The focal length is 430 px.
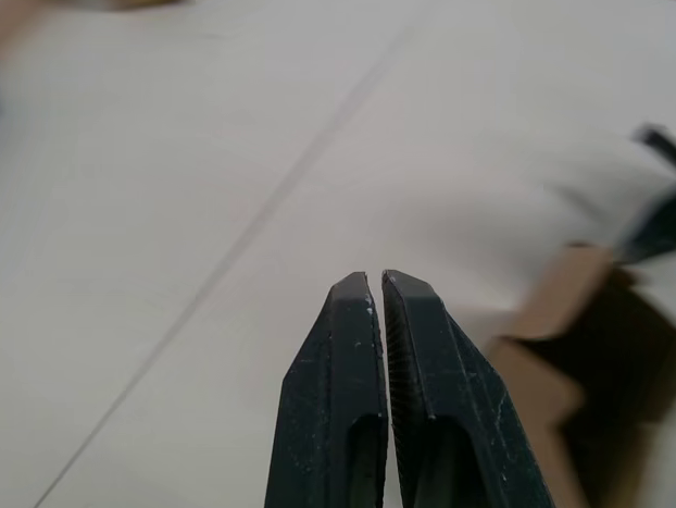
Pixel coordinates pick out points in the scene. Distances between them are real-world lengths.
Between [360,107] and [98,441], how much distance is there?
30.4cm

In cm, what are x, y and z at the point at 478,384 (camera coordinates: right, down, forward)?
(2.1, 1.9, 6.3)

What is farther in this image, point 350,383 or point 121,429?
point 121,429

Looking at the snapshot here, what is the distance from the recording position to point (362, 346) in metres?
0.07

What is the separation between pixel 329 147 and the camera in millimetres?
341

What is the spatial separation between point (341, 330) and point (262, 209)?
249 mm

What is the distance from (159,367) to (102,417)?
0.04 metres

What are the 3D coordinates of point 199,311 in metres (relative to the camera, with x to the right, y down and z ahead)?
(-0.087, 0.036, 0.269)

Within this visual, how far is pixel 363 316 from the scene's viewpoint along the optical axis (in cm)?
7.4

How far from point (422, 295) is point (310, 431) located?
1.26 inches

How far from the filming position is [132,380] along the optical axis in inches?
9.64

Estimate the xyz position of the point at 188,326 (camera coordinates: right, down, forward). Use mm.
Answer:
(-92, 45, 263)

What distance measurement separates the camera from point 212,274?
11.11 inches

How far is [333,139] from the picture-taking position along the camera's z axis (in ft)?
1.14

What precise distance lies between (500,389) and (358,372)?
0.02 m

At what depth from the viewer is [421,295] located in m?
0.08

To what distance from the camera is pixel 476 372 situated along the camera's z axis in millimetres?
65

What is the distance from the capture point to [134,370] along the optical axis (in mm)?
248

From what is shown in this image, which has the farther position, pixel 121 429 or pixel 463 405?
pixel 121 429

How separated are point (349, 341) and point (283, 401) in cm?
1.4
